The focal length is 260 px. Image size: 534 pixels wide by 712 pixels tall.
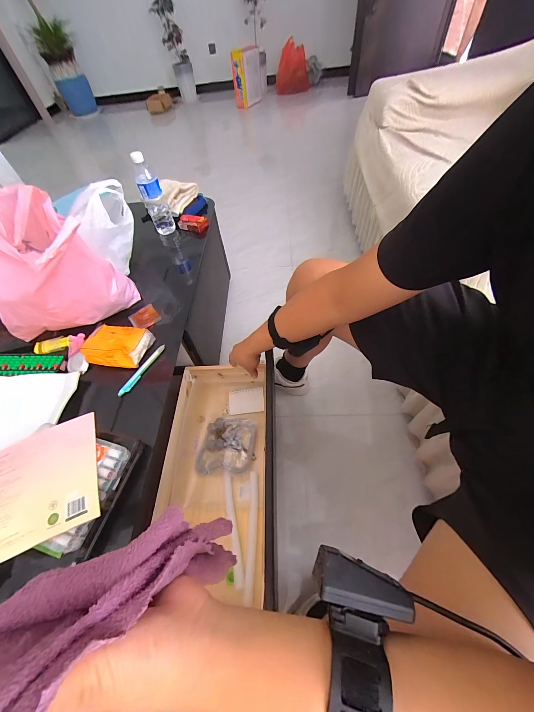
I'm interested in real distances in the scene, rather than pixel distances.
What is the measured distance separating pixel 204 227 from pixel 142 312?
36.9 cm

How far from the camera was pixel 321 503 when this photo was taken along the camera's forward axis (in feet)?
2.552

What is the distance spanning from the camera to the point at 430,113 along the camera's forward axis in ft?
3.097

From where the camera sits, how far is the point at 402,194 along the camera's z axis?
842 millimetres

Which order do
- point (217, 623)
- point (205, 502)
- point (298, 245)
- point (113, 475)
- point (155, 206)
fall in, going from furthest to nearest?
point (298, 245)
point (155, 206)
point (205, 502)
point (113, 475)
point (217, 623)

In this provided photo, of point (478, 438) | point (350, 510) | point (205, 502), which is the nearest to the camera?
point (478, 438)

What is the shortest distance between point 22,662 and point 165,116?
9.326ft

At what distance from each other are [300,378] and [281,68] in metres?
2.183

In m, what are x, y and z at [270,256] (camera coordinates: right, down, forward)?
(0.018, -0.502, 1.329)

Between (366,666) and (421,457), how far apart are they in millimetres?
698

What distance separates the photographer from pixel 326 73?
191.4cm

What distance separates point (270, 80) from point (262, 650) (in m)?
2.685

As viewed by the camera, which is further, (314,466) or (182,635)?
(314,466)

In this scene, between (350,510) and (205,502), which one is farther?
(350,510)

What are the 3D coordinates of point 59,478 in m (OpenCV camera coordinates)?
(-0.310, 0.183, 0.396)

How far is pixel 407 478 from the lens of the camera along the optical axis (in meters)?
0.758

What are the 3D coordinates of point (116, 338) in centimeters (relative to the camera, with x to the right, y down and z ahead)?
(-32.3, -3.7, 56.6)

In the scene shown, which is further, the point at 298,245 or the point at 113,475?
the point at 298,245

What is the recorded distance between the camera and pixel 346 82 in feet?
6.639

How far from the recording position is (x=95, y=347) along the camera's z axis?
0.561 meters

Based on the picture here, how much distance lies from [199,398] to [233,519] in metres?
0.322

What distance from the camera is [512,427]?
1.144ft

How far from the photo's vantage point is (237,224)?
148.6 cm
